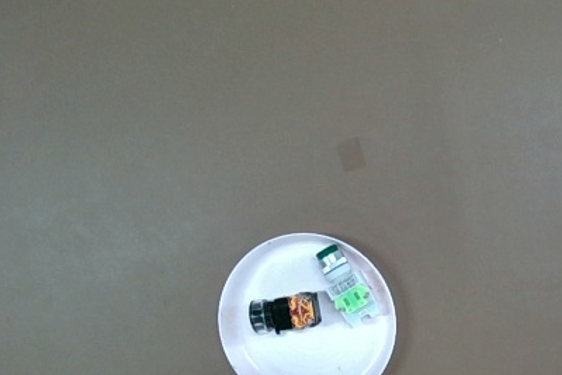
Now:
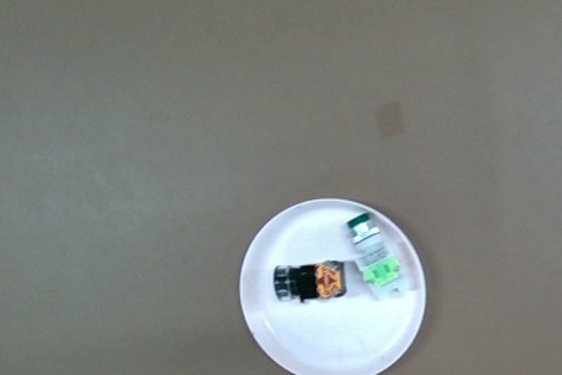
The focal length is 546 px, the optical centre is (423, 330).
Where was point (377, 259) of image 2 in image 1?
[346, 287]
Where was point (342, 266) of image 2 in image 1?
[314, 296]
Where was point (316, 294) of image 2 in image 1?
[291, 325]
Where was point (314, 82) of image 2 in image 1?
[276, 124]
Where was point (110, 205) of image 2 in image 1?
[92, 254]
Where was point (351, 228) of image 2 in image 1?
[321, 259]
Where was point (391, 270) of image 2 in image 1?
[361, 297]
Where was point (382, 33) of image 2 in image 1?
[338, 74]
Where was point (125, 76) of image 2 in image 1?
[100, 132]
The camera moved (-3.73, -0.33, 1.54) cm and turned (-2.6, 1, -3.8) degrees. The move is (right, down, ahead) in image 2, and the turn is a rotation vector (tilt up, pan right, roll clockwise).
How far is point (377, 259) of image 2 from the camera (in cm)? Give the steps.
In image 1: (346, 287)
Lens distortion: small
Without the rotation = (346, 287) rotated by (2.6, -1, 3.8) degrees = (340, 256)
Shift in x = 340 - 377 = -37 px
Pixels from centre = 340 - 423 = -83 px
Depth = (focal length · move right - pixels from centre · move ahead) / shift = (546 · (-3.73) - (-83) · 1.54) / (-37) = (-2036.58 - (-127.82)) / (-37) = -1908.76 / (-37) = 51.6 cm
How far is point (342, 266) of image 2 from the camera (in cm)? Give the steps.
In image 1: (314, 296)
Lens distortion: small
Without the rotation = (314, 296) rotated by (2.6, -1, 3.8) degrees = (307, 263)
Shift in x = 307 - 342 = -35 px
Pixels from centre = 307 - 423 = -116 px
Depth = (focal length · move right - pixels from centre · move ahead) / shift = (546 · (-3.73) - (-116) · 1.54) / (-35) = (-2036.58 - (-178.64)) / (-35) = -1857.94 / (-35) = 53.1 cm
